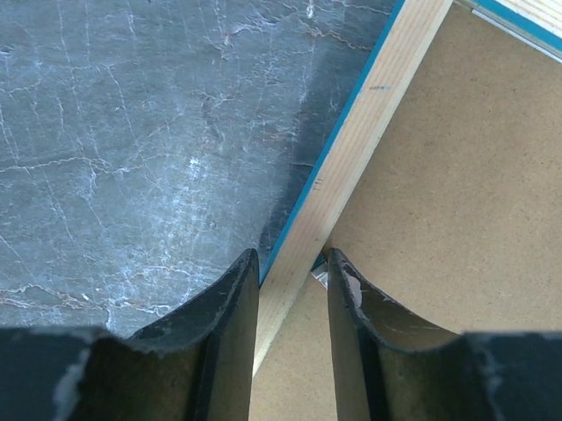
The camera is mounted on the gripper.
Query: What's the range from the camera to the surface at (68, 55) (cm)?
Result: 14.7
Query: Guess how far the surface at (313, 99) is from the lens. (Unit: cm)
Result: 14.7
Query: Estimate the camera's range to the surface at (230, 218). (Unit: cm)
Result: 16.0
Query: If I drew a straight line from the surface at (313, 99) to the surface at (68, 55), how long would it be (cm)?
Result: 9.5
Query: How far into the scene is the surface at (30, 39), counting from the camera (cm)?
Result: 14.7
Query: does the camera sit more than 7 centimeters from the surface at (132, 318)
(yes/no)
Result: Yes.
